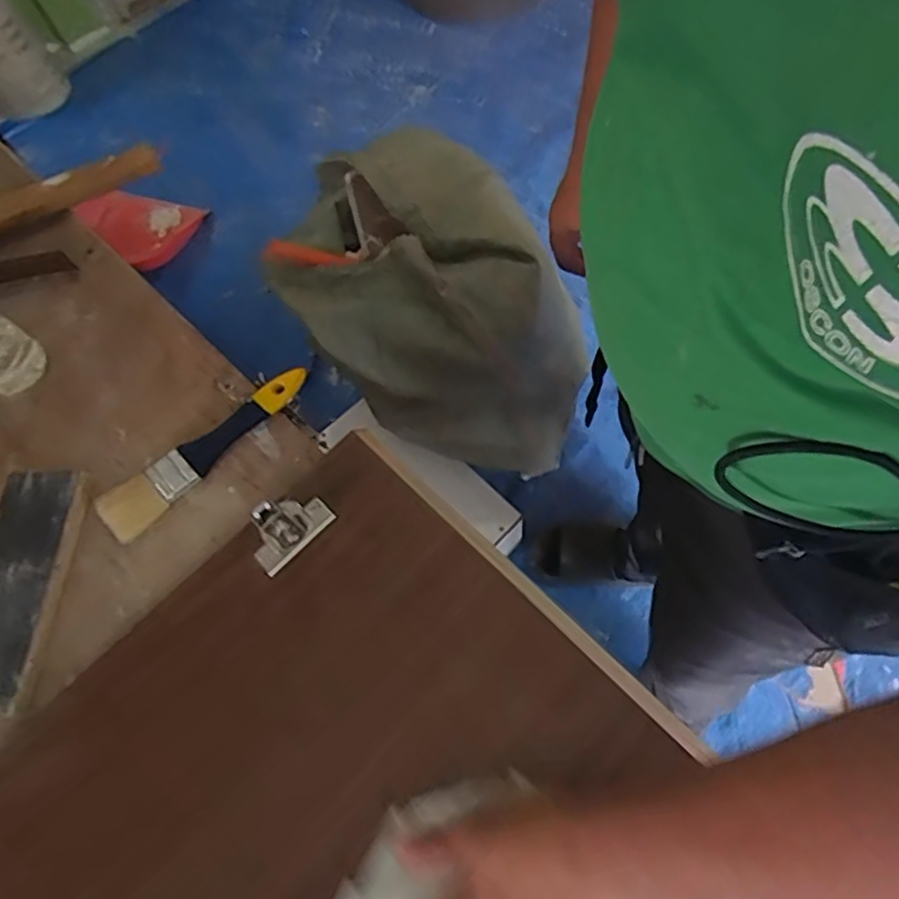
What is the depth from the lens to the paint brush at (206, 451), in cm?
54.1
